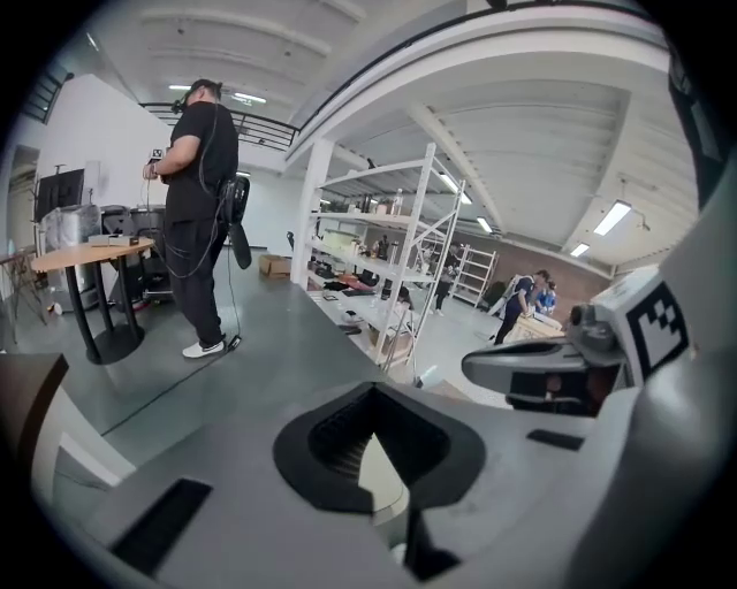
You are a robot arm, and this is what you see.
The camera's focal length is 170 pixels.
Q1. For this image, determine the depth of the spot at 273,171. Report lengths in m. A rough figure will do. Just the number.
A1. 4.0

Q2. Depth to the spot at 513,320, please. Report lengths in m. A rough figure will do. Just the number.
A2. 2.3

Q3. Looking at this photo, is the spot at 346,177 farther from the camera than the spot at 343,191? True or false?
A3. False.

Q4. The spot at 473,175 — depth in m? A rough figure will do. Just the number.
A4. 2.2

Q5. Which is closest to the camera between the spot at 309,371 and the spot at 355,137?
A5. spot at 309,371

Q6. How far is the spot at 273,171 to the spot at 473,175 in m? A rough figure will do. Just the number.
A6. 5.0

